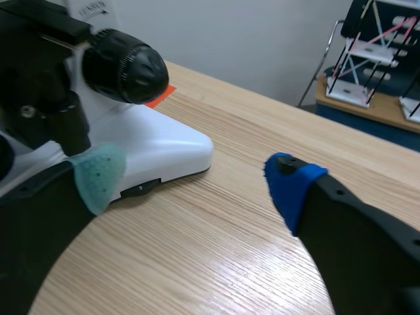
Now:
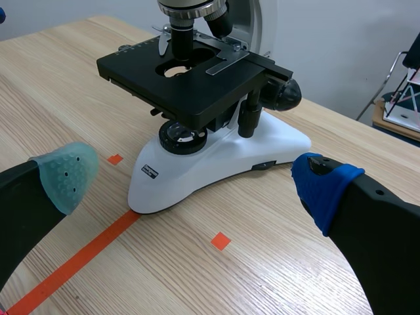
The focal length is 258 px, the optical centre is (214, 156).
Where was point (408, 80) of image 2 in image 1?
[347, 51]
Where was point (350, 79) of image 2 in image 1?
[291, 55]
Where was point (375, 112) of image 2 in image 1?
[317, 89]
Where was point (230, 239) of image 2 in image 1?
out of view
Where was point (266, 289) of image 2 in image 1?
out of view
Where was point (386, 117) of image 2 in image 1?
[328, 94]
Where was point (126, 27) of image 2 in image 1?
out of view
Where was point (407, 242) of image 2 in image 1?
on the gripper
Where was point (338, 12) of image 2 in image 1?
out of view
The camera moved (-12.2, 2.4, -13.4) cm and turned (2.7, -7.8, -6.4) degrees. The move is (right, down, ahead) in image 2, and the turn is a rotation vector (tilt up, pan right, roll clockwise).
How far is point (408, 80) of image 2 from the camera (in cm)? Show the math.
Match in image 1: (347, 51)
Lens distortion: small
With the camera's turn undone = (347, 51) rotated by (-2.7, 7.8, 6.4) degrees = (404, 75)
Shift in y = 75 - 80 = -5 px, too small to triangulate
Estimated depth ≈ 96.6 cm
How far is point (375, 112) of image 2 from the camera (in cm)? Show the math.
Match in image 1: (317, 89)
Lens distortion: small
With the camera's turn undone = (317, 89) rotated by (-2.7, 7.8, 6.4) degrees = (366, 112)
Shift in x = 366 - 375 = -9 px, too small to triangulate
Estimated depth ≈ 108.7 cm
